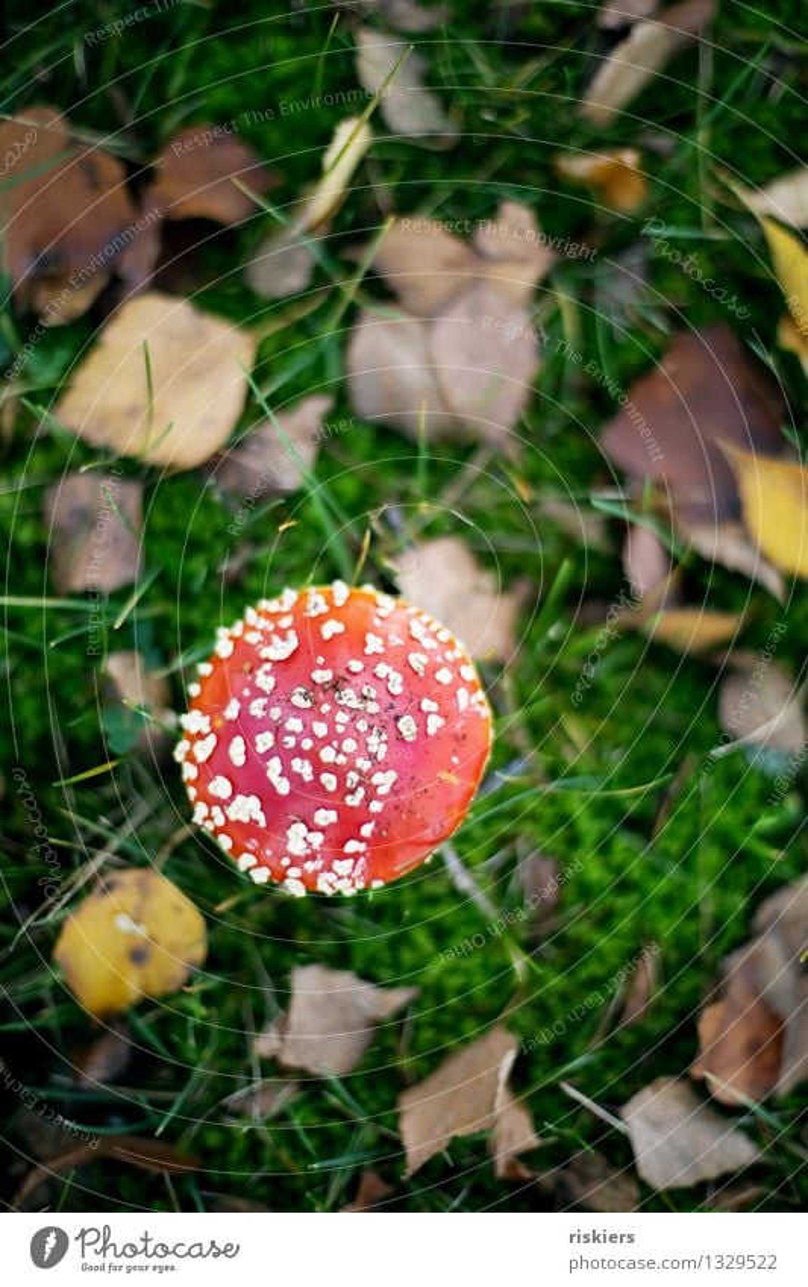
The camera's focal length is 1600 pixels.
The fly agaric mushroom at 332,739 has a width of 7.8 cm.
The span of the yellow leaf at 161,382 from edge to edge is 4.9 cm.
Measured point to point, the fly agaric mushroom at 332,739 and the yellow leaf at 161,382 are 11.7 cm apart.
